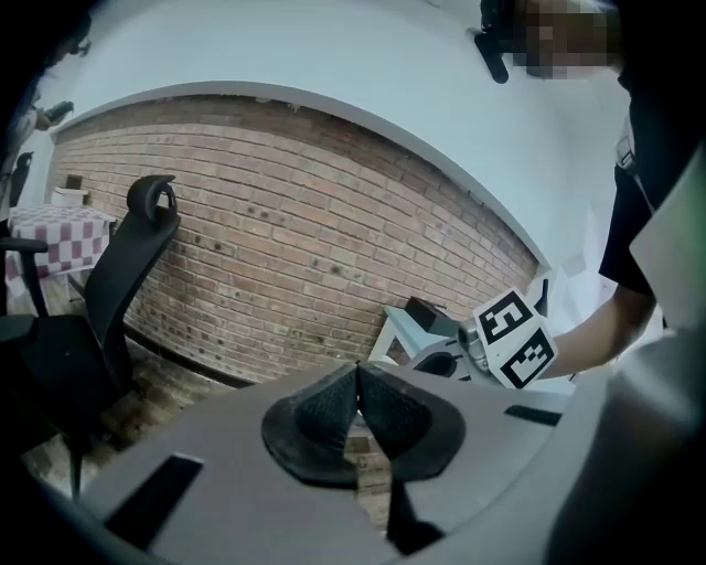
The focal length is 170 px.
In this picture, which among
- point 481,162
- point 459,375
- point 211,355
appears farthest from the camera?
point 211,355

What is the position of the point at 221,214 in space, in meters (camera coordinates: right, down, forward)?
(-0.540, -0.275, 0.538)

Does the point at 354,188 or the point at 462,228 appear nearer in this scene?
the point at 354,188

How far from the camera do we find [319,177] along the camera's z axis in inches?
22.69

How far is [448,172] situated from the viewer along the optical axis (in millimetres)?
594

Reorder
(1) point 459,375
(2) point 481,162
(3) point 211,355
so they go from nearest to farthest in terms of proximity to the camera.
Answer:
1. (1) point 459,375
2. (2) point 481,162
3. (3) point 211,355

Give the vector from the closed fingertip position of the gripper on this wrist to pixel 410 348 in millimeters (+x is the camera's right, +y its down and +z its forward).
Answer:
(187, 175, 427)

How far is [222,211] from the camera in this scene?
0.535m

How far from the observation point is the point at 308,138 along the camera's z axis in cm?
52.1

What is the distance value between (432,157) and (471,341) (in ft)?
2.355

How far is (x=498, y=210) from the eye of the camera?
2.161 feet

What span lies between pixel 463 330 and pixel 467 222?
0.823m

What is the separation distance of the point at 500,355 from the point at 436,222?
745 millimetres

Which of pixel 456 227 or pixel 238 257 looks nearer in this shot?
pixel 238 257

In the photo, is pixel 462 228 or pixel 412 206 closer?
pixel 412 206

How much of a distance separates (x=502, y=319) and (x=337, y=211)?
0.628 metres

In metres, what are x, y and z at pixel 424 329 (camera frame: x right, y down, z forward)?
(0.278, 0.188, 0.622)

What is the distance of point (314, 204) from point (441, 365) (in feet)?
2.115

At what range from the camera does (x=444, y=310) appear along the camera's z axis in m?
0.767

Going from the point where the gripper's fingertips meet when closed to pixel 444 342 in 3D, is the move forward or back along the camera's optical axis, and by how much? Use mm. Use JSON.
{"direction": "forward", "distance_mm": 95}

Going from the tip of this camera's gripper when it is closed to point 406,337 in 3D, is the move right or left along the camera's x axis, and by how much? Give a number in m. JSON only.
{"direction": "right", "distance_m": 0.175}

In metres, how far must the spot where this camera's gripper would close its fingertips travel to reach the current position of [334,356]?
0.783

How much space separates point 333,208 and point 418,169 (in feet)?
1.388

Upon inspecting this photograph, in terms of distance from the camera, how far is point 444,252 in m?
0.762

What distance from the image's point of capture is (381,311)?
2.574ft

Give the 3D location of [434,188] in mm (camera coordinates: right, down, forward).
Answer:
(368, -437, 664)

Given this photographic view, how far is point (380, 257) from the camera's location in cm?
71.1
